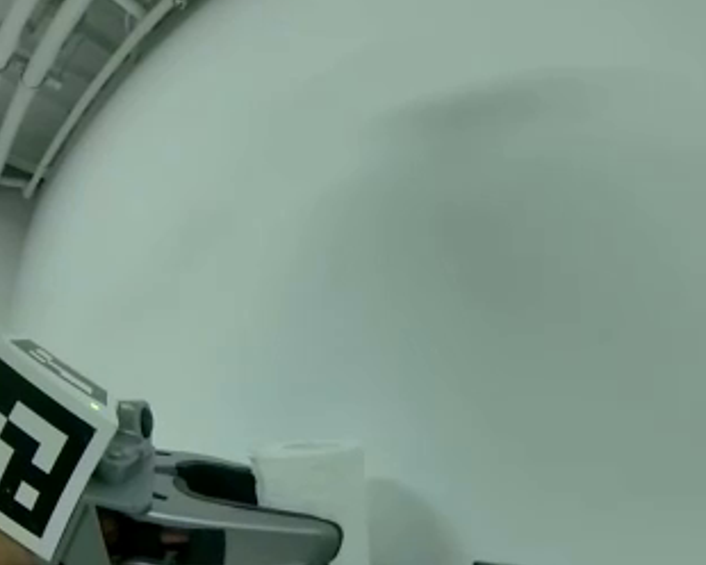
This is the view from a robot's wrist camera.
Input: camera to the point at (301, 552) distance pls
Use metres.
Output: It's roughly 0.129 metres from the lens.
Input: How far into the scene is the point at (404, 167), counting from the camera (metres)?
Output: About 0.299 metres.
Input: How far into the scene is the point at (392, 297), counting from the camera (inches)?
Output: It's about 10.2 inches away.
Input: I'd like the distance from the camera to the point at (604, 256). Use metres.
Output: Close to 0.192 metres.
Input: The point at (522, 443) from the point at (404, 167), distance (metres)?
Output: Roughly 0.235 metres in a straight line.
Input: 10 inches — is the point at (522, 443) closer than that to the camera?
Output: Yep.
